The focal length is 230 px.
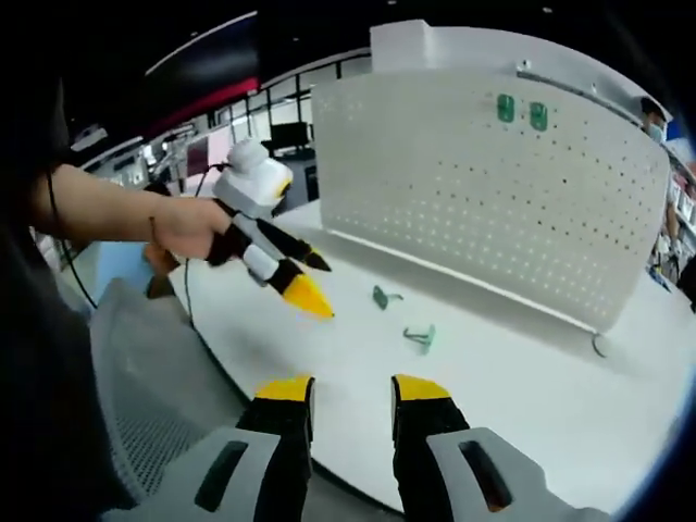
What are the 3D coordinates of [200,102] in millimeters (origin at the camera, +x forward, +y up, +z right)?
(497, 567, -514)

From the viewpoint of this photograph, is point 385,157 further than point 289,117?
No

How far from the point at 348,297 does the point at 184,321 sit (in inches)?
12.39

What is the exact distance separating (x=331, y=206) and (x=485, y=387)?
487 mm

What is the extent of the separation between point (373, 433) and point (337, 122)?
0.525 meters

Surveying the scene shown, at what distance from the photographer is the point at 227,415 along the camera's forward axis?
0.700ft

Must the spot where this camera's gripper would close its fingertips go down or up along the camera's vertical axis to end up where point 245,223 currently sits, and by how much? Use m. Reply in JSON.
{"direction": "up", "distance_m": 0.100}

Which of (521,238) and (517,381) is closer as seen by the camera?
(517,381)

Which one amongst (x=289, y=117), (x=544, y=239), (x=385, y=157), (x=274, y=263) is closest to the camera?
(x=274, y=263)

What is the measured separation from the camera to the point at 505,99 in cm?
20.6

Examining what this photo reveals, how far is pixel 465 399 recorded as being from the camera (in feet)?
0.712

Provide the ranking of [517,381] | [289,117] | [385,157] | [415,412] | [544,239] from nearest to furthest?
[415,412] < [517,381] < [544,239] < [385,157] < [289,117]

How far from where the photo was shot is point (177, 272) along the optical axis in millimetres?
473

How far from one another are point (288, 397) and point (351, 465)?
16.9 cm

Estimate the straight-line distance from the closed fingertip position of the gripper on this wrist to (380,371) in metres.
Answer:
0.157

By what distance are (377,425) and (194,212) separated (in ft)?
0.971

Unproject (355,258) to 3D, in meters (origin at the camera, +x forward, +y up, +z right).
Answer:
(0.483, 0.024, 0.006)

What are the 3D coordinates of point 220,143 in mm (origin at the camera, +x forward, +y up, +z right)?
(654, 467, -487)

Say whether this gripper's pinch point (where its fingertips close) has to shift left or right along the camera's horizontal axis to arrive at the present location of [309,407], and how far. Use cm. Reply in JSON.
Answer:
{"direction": "left", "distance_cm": 2.8}

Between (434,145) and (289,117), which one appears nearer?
(434,145)

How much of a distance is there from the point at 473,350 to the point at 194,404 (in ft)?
1.280

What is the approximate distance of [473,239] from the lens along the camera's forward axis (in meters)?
0.359

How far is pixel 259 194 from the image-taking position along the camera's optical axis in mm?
204

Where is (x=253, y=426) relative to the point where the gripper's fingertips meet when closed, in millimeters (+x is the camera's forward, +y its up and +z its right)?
(-68, 2, -45)

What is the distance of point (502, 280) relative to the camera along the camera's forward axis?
1.152 feet

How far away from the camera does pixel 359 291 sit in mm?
395

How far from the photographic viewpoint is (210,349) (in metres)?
0.290
